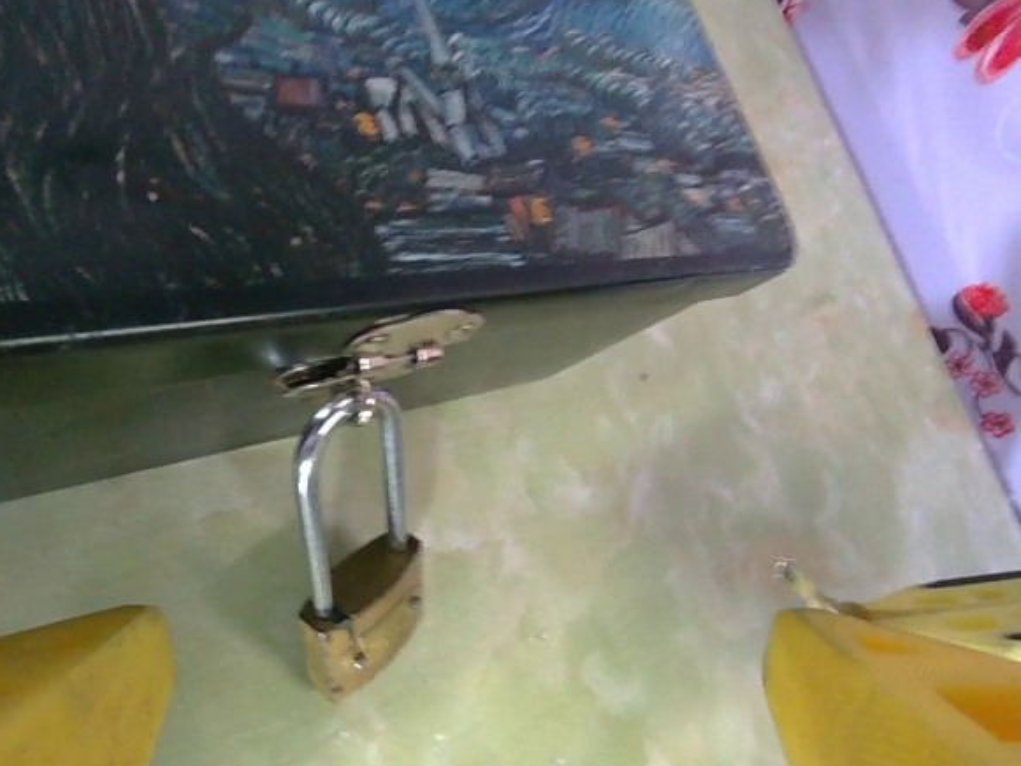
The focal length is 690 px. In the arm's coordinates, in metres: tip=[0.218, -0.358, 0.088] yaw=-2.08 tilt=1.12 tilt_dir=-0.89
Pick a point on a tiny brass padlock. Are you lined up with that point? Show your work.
Tiny brass padlock: at (364, 605)
Going straight down, the gripper lands at: (306, 634)
Error right in the image ~ 0.010 m
Error up in the image ~ 0.006 m
Image right, in the arm's axes = (cos(yaw), sin(yaw)) = (cos(-2.08), sin(-2.08)) = (-0.487, -0.873)
Image up, in the arm's axes = (-sin(yaw), cos(yaw)) = (0.873, -0.487)
Move = error right * image right + error up * image up = 0.010 * (-0.487, -0.873) + 0.006 * (0.873, -0.487) = (0.000, -0.012) m
Goal = tip + move = (0.218, -0.358) + (0.000, -0.012) = (0.218, -0.370) m
Length of the move = sqrt(0.000**2 + (-0.012)**2) = 0.012 m
Lined up (within 0.02 m)? 0.012 < 0.02, so yes
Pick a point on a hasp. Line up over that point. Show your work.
Hasp: at (380, 348)
Going straight down, the gripper lands at: (306, 634)
Error right in the image ~ -0.018 m (measured parallel to the ground, though from here the point appears right of the landing spot)
Error up in the image ~ 0.031 m
Image right, in the arm's axes = (cos(yaw), sin(yaw)) = (cos(-2.08), sin(-2.08)) = (-0.487, -0.873)
Image up, in the arm's axes = (-sin(yaw), cos(yaw)) = (0.873, -0.487)
Move = error right * image right + error up * image up = -0.018 * (-0.487, -0.873) + 0.031 * (0.873, -0.487) = (0.036, 0.001) m
Goal = tip + move = (0.218, -0.358) + (0.036, 0.001) = (0.254, -0.357) m
Length of the move = sqrt(0.036**2 + 0.001**2) = 0.036 m
Lined up before moving (within 0.02 m)? 0.036 >= 0.02, so no
